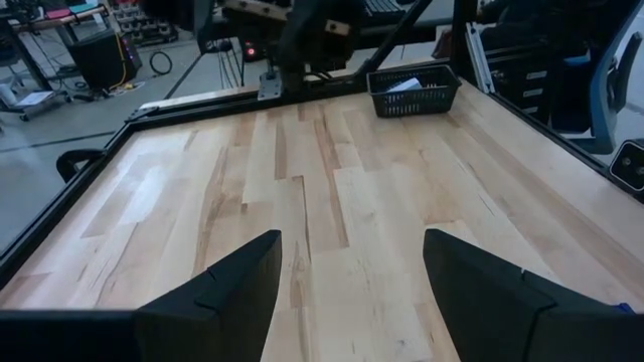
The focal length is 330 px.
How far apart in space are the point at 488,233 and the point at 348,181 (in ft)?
0.610

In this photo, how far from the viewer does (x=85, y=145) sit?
2.829 m

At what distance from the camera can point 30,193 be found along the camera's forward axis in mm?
2294

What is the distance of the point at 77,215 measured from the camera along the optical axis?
47.1 cm

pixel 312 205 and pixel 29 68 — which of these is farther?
pixel 29 68

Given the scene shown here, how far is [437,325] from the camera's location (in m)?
0.271

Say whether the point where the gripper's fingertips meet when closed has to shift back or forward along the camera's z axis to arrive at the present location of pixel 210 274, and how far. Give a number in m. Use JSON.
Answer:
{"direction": "back", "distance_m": 0.038}

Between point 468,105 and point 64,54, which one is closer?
point 468,105

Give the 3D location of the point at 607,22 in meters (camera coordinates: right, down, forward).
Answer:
(0.608, -0.348, 0.696)

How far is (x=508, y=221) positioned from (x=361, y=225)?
0.159 m

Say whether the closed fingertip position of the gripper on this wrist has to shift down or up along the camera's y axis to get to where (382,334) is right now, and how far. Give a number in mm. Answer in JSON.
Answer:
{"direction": "down", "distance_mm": 107}

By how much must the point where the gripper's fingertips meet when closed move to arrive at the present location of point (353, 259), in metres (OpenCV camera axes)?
(0.020, 0.060, 0.230)

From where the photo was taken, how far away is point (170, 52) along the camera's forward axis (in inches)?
186.08

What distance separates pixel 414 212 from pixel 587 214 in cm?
18.0

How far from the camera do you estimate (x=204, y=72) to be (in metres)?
3.831

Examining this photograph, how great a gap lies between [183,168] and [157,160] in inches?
2.88

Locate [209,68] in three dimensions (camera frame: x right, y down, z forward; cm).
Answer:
(-140.1, -140.4, 395.1)

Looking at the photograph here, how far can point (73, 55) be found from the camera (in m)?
3.430

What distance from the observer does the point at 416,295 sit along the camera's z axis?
11.67 inches

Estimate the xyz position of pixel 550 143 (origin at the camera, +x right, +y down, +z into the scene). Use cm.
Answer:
(32.0, -5.8, 45.7)

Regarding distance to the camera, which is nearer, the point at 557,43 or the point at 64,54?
the point at 557,43

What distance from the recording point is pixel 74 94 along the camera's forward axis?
3736 millimetres

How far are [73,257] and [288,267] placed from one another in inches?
10.98

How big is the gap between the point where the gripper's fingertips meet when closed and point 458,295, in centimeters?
3.7

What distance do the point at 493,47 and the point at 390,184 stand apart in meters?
0.511

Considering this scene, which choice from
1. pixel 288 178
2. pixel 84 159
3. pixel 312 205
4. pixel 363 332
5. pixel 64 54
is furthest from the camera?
pixel 64 54

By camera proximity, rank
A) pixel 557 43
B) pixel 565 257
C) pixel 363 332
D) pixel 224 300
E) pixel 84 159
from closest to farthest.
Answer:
pixel 224 300 → pixel 363 332 → pixel 565 257 → pixel 84 159 → pixel 557 43
